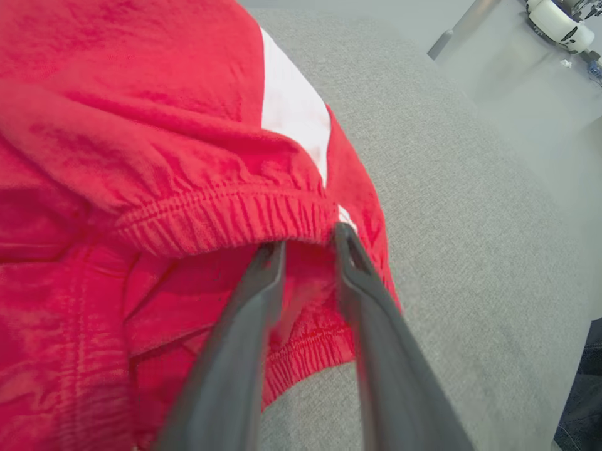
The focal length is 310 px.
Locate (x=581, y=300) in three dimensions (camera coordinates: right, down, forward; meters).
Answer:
(0.291, 0.079, 0.309)

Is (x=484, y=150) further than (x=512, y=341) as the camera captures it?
Yes

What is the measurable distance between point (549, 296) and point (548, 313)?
0.073 feet

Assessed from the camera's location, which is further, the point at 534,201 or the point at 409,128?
the point at 534,201

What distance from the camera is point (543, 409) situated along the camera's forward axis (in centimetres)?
22.0

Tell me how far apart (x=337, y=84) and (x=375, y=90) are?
49mm

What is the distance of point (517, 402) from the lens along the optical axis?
21.1 centimetres

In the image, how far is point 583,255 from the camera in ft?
1.17

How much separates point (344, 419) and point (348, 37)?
37.8cm

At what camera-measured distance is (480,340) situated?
0.713 feet

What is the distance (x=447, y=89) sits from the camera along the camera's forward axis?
395 mm

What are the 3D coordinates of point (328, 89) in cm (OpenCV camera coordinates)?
(2.5, -12.4, 27.3)

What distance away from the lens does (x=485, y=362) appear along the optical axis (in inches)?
8.32

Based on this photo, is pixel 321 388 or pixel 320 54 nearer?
pixel 321 388

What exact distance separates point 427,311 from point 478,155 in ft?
0.74

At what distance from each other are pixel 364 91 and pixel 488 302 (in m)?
0.22

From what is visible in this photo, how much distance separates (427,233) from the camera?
0.783ft

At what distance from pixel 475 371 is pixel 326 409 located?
119 mm

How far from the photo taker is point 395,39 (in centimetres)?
41.2

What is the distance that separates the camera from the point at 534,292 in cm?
27.4

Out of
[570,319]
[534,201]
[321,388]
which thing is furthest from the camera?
[534,201]

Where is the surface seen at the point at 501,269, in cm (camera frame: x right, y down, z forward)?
(17.5, 3.8, 26.5)

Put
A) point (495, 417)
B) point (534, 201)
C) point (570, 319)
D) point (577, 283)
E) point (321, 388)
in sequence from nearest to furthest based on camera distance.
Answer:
point (321, 388) < point (495, 417) < point (570, 319) < point (577, 283) < point (534, 201)
